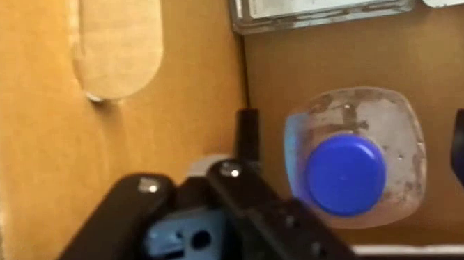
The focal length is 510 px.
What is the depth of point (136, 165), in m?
0.21
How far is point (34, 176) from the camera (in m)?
0.15
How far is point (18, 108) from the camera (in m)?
0.14
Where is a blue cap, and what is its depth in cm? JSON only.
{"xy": [344, 175], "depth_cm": 18.7}
